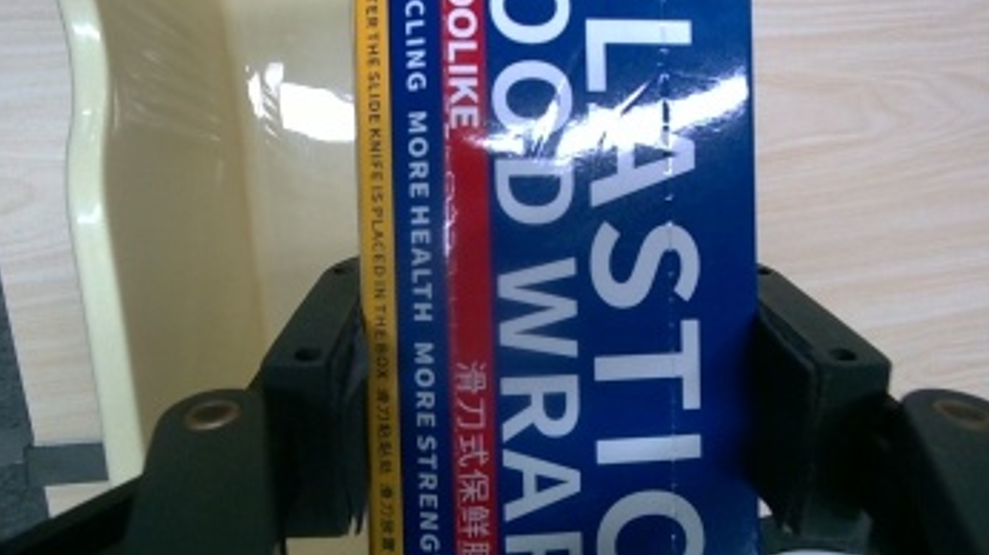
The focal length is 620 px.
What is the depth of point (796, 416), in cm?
7.5
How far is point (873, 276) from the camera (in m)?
0.38
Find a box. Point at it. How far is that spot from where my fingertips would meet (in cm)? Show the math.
Where the fingertips would meet: at (539, 296), depth: about 11.2 cm
Box: at (555, 38), depth: about 8.2 cm
Forward = object depth - fingertip depth = 8.2 - 11.2 = -3.0 cm
Right of the fingertips: about -0.1 cm
Down from the fingertips: about -3.6 cm
Total distance = sqrt(forward^2 + right^2 + down^2) = sqrt((-3.0)^2 + (-0.1)^2 + (-3.6)^2) = 4.7 cm
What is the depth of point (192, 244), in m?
0.23
